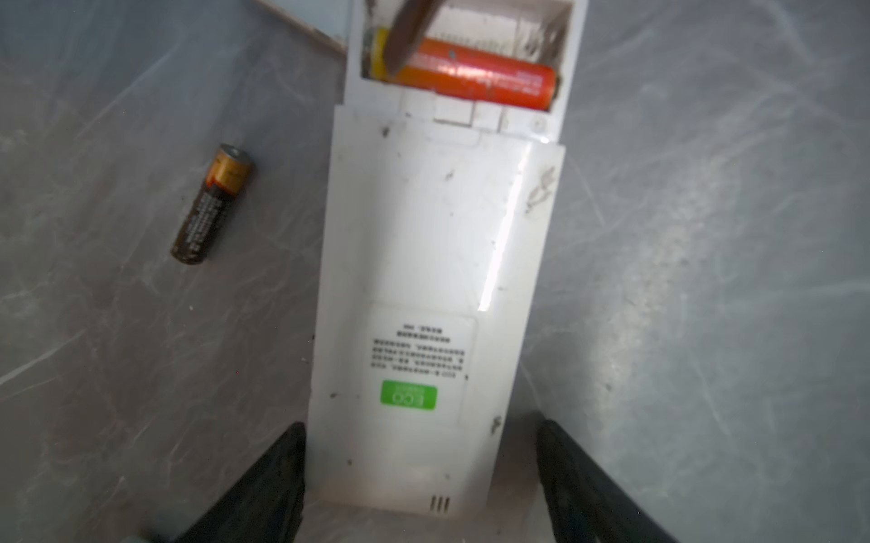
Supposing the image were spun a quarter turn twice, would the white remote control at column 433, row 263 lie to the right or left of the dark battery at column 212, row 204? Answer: left
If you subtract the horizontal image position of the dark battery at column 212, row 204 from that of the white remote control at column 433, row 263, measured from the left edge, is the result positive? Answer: yes
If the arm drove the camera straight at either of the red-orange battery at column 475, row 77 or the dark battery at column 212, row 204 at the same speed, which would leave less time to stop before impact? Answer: the red-orange battery
